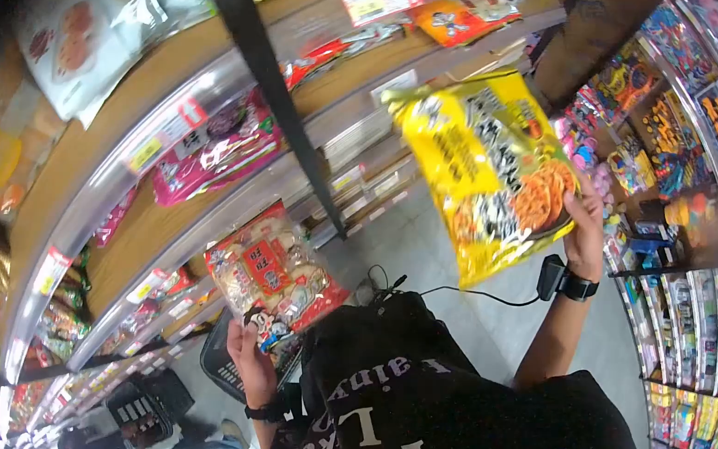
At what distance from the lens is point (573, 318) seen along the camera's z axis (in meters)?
0.322

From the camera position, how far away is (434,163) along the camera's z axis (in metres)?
0.332

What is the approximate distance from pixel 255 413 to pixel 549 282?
20.06 inches

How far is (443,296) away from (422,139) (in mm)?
1331

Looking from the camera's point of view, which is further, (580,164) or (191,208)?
(580,164)

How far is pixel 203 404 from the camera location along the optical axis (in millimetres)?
1385

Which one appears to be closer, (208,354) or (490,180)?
(490,180)

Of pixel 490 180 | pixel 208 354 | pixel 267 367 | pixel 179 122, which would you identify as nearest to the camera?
pixel 179 122

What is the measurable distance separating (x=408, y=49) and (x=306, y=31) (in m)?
0.193

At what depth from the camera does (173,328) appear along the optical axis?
2.856 ft

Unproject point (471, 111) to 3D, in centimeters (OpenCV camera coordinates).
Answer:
(13.6, -13.7, 30.6)

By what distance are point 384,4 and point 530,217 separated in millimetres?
294

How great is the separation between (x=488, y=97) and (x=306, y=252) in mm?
354

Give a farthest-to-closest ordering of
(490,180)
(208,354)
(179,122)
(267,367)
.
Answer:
(208,354) > (267,367) > (490,180) > (179,122)

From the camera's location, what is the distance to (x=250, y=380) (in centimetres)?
37.3

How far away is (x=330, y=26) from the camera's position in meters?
0.335

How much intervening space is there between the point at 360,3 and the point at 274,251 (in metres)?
0.375

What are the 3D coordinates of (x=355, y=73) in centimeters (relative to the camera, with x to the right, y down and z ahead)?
(-0.5, -25.4, 43.3)

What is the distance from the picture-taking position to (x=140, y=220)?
1.418 ft

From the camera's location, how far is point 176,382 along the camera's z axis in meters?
1.430

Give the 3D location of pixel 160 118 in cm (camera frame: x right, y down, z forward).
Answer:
(-18.6, -10.1, 20.6)

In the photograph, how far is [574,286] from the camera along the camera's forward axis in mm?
328

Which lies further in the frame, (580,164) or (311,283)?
(580,164)
